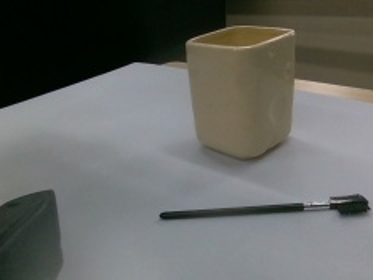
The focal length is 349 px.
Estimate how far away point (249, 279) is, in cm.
22.1
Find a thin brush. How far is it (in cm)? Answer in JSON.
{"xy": [263, 208], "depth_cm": 27.4}
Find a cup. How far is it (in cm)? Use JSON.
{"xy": [242, 90], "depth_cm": 29.8}
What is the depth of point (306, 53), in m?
1.52
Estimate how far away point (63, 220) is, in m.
0.29
